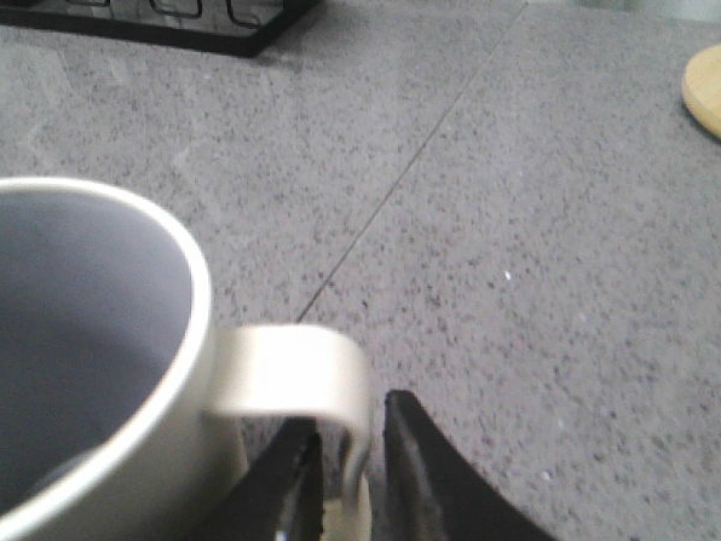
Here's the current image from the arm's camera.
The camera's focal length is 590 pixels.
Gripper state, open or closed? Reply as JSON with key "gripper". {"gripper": "closed"}
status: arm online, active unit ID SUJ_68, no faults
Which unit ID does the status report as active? SUJ_68
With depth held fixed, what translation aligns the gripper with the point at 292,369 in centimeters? Left by 1.1 cm, then up by 2.3 cm
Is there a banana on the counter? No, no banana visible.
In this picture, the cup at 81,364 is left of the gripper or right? Left
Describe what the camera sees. A close-up of a white cup with a handle on a speckled grey countertop, with dark gripper tips at the bottom, part of a black rack at the top left and a round light wooden object at the right edge.
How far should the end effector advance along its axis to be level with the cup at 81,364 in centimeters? 3.1 cm
